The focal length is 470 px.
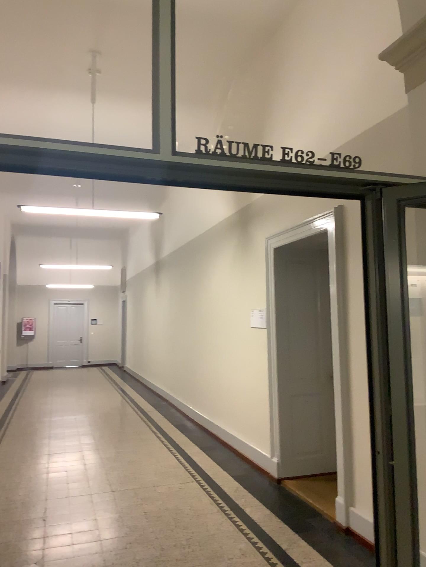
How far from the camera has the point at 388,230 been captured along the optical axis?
1.76 metres

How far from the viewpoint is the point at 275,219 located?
4738 mm

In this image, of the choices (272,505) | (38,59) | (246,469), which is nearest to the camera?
(38,59)

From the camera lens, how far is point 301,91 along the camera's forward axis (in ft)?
14.5

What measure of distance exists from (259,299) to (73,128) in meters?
3.56

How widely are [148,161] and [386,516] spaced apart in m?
1.47

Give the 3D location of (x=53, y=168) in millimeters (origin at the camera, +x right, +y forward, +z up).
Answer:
(-514, 1525, 353)

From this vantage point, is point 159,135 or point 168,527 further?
point 168,527

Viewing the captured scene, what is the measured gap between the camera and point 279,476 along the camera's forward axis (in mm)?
4656

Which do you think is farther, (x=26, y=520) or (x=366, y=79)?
(x=26, y=520)

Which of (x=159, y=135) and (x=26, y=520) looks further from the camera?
(x=26, y=520)

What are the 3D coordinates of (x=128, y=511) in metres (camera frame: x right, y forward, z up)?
(-0.70, 3.93, -1.96)

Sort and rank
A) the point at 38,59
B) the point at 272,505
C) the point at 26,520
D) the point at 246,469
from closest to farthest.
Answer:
1. the point at 38,59
2. the point at 26,520
3. the point at 272,505
4. the point at 246,469

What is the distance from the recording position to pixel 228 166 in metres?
1.68

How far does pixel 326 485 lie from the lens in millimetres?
4422

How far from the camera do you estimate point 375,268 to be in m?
1.79

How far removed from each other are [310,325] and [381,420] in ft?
10.6

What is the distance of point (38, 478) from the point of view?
4.69 metres

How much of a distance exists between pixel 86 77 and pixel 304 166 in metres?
0.83

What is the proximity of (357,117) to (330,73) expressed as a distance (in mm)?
632

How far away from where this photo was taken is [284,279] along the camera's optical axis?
4.89 meters

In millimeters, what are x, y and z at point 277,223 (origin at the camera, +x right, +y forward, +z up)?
(650, 4695, 535)

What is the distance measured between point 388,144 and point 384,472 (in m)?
2.33
